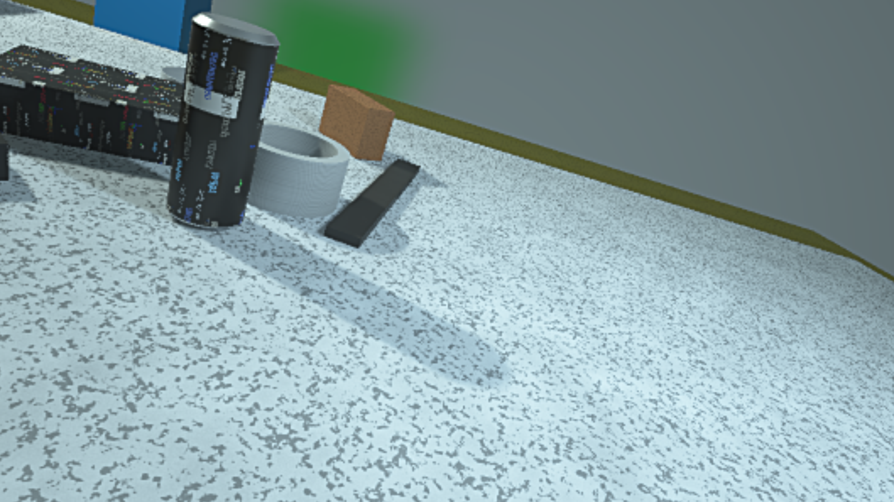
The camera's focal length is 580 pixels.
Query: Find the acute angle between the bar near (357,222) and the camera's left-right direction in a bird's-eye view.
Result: About 82°.
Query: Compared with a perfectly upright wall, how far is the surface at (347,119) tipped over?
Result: About 0°.
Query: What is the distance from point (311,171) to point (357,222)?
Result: About 0.055 m.
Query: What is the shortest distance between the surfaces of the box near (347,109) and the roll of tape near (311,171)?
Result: About 0.131 m.
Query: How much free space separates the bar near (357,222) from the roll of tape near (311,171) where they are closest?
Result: About 0.009 m.
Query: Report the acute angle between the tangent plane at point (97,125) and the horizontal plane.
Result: About 90°.
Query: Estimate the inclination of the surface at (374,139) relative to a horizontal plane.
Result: About 90°.
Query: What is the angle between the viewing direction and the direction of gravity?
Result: About 69°.
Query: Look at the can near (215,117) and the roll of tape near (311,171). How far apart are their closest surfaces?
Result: About 0.022 m.
